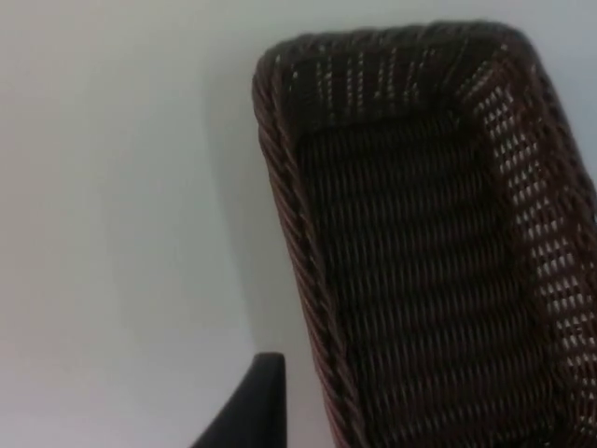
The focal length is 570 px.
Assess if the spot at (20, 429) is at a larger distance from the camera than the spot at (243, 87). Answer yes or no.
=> No.
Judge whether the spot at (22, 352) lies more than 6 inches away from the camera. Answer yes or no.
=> Yes.
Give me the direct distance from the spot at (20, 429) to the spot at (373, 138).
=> 10.9 inches.
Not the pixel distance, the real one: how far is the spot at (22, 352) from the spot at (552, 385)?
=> 12.7 inches.
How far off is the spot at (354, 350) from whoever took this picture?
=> 13.9 inches.
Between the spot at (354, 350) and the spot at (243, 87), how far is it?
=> 7.7 inches.
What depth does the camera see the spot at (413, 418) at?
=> 13.6 inches.
